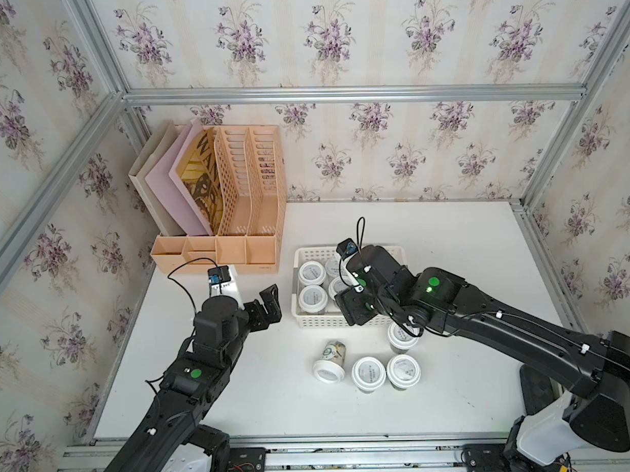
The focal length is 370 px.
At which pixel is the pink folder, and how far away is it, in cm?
(176, 201), 93.6 cm
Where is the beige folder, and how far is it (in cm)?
(163, 217), 96.3 cm
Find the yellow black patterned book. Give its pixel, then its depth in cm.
(208, 199), 103.3 cm
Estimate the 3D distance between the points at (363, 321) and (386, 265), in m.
0.159
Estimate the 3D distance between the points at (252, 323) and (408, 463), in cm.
43.4
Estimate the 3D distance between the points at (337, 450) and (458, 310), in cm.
47.9
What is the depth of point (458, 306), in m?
0.497
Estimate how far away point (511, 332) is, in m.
0.467
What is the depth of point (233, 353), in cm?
62.9
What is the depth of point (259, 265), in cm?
102.1
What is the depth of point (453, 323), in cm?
49.1
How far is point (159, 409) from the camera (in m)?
0.514
